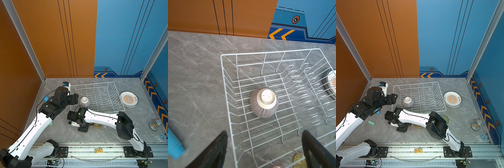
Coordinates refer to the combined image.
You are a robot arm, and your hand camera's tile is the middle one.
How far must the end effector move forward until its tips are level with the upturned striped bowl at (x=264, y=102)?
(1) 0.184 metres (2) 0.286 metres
1
